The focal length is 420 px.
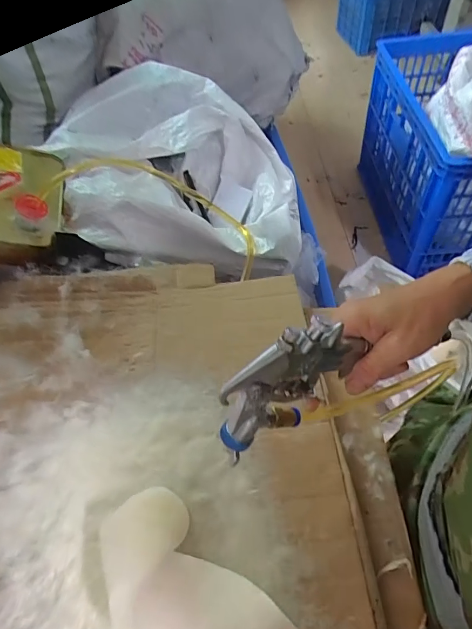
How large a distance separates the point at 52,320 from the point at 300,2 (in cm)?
149.2

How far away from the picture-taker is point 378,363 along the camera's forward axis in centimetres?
31.6

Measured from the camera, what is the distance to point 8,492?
42.3 cm

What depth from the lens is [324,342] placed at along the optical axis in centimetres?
29.6

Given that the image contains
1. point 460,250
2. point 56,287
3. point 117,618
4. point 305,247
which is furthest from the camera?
point 460,250

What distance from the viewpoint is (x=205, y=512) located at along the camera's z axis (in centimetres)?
40.9

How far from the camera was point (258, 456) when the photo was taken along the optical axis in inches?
17.42

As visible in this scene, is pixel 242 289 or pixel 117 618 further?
pixel 242 289

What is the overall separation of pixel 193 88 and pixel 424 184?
78.3 cm

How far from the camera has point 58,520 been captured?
41.3 centimetres

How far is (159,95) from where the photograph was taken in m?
0.766

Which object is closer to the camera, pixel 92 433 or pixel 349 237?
pixel 92 433

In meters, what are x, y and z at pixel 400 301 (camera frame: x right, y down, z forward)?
(0.121, -0.009, 0.310)

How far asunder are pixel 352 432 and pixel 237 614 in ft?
0.718

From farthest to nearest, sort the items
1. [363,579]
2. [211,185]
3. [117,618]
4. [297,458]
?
[211,185]
[297,458]
[363,579]
[117,618]

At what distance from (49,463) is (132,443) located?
88 millimetres

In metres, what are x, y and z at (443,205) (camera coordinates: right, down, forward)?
(0.586, -0.309, 1.190)

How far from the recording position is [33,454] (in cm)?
45.2

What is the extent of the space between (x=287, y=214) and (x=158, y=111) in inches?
12.41

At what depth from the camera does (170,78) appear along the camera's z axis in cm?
76.4

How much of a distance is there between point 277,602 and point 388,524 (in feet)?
0.456

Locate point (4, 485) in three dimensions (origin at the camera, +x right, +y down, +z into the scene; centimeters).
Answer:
(-23.6, 17.5, 42.9)

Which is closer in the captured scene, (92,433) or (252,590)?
(252,590)
